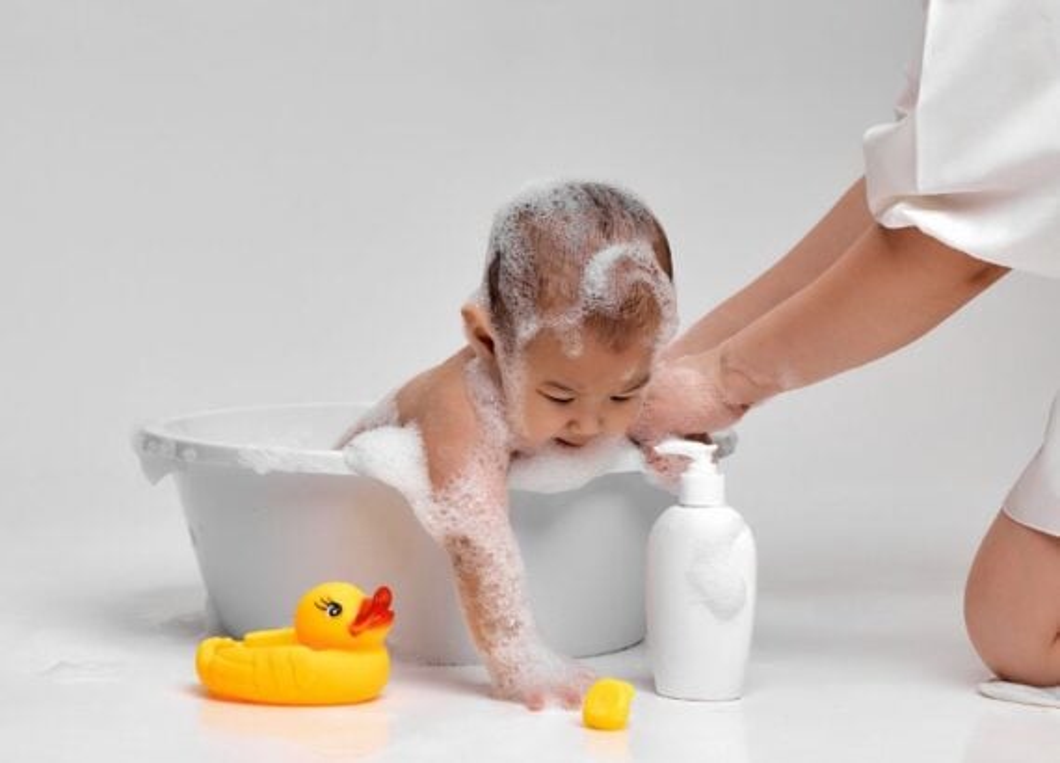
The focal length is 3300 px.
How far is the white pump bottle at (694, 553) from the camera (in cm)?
242.0
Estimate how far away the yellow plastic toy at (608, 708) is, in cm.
233.3
